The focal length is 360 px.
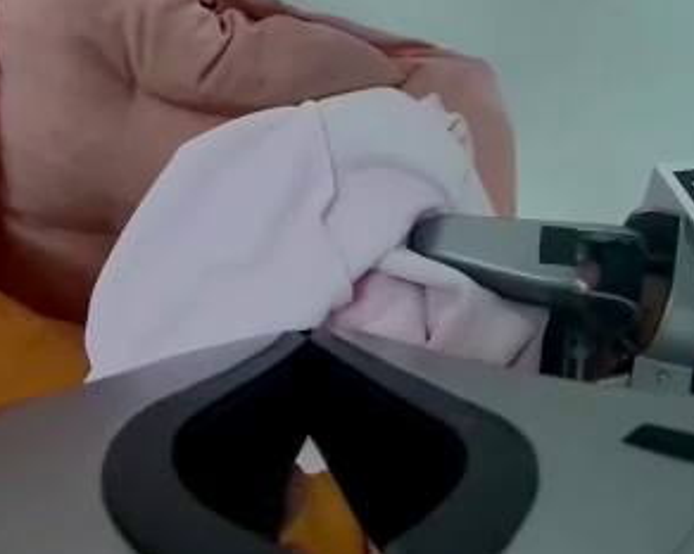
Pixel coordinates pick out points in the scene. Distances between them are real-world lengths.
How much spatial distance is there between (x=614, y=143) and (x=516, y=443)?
808 millimetres

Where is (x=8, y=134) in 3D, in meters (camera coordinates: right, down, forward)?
(-0.252, -0.089, 0.182)

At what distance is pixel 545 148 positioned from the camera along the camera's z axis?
624 millimetres

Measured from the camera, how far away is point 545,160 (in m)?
0.646

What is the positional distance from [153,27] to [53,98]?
0.092 m

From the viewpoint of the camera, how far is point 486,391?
0.270 ft

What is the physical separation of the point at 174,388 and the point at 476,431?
6.3cm

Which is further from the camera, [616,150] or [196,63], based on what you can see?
[616,150]

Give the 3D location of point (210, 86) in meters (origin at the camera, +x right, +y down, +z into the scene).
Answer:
(-0.102, -0.139, 0.228)

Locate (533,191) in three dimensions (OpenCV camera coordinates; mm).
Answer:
(392, -159, 705)

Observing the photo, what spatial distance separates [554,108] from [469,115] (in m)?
0.358

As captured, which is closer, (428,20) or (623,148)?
(428,20)

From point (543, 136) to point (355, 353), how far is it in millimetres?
677

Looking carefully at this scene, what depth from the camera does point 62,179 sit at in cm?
21.6

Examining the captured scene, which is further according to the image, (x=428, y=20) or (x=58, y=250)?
(x=428, y=20)

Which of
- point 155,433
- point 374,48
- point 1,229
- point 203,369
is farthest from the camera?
point 374,48

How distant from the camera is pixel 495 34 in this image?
17.94 inches

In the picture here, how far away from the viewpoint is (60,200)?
22.5 centimetres

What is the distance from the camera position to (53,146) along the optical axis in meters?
0.199

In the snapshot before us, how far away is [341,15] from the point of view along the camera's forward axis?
0.422 metres

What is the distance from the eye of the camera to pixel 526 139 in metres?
0.606

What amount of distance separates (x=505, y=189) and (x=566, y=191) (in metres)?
0.485

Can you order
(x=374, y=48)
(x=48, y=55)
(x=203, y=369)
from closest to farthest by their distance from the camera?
(x=203, y=369) → (x=48, y=55) → (x=374, y=48)
